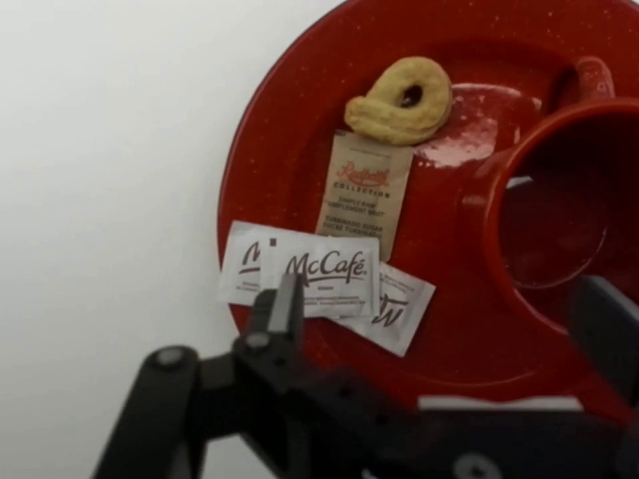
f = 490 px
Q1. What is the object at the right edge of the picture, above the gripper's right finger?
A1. A mug

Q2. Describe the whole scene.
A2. A speckled plate sits on a plain pale surface, holding a mug, a ring-shaped snack and several paper packets. Dark gripper parts reach in from the bottom and right of the view.

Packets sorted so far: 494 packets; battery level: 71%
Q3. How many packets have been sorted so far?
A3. So far, 494 packets have been sorted.

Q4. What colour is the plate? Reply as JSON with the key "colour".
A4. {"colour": "red"}

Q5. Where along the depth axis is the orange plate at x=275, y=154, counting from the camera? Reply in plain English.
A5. It's 0.253 metres away.

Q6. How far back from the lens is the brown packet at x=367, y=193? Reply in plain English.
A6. Maybe 0.260 metres.

